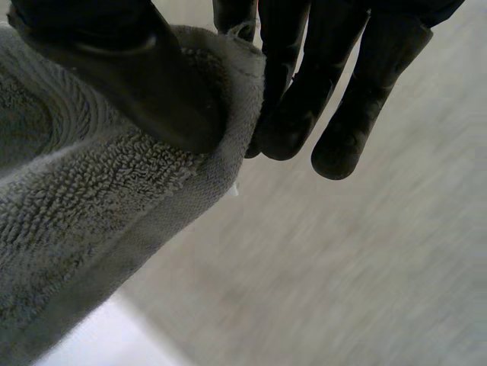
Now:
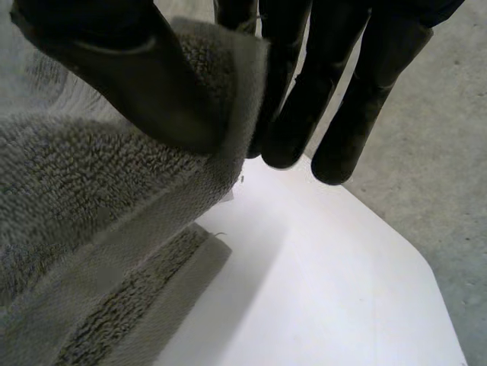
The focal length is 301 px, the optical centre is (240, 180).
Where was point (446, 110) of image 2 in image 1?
[284, 321]
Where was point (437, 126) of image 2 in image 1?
[278, 334]
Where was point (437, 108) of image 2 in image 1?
[278, 319]
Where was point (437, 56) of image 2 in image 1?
[274, 278]
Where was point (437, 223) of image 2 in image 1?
out of view
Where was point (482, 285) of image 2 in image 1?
out of view
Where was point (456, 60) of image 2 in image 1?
[287, 283]
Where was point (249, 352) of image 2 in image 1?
out of view
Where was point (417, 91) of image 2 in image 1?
[262, 303]
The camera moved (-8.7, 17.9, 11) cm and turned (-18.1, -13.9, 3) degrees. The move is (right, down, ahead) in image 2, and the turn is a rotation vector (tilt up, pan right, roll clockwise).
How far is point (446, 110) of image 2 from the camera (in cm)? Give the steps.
Same point in image 1: (284, 321)
Lens distortion: small
Without the rotation = (284, 321) rotated by (18.1, 13.9, -3) degrees = (361, 218)
Parallax in y = 218 - 110 = 108 px
Pixels from centre = 218 - 180 = 38 px
Depth = (focal length * move down - pixels from centre * move ahead) / parallax = (301 * 17.9 - 38 * 11) / 108 = (5387.9 - 418) / 108 = 4969.9 / 108 = 46.0 cm
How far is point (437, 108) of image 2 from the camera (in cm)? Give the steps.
Same point in image 1: (278, 319)
Lens distortion: small
Without the rotation = (278, 319) rotated by (18.1, 13.9, -3) degrees = (354, 216)
Parallax in y = 216 - 108 = 108 px
Pixels from centre = 216 - 180 = 36 px
Depth = (focal length * move down - pixels from centre * move ahead) / parallax = (301 * 17.9 - 36 * 11) / 108 = (5387.9 - 396) / 108 = 4991.9 / 108 = 46.2 cm
